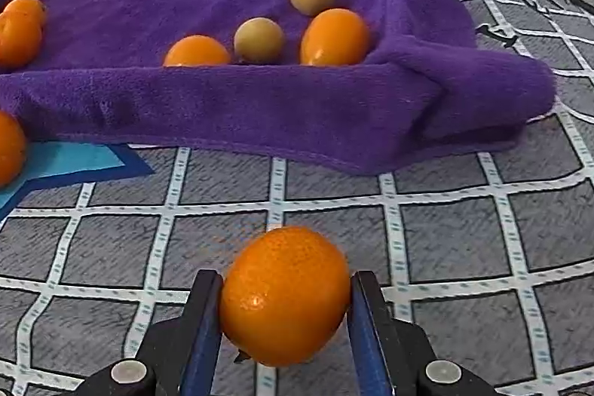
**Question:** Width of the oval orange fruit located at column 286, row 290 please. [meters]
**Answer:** 0.029 metres

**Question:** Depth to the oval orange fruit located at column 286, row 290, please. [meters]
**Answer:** 0.103 metres

